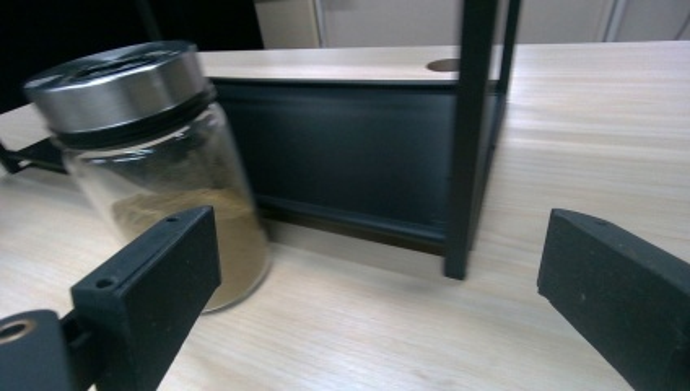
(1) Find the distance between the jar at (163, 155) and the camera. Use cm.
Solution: 6.9 cm, roughly.
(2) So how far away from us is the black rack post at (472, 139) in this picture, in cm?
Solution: Close to 6.1 cm.
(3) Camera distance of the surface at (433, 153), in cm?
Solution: Somewhere near 13.2 cm.
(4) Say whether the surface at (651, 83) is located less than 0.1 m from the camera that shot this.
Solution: no
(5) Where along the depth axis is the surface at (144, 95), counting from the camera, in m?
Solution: About 0.064 m from the camera.
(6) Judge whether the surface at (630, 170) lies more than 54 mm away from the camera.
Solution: yes
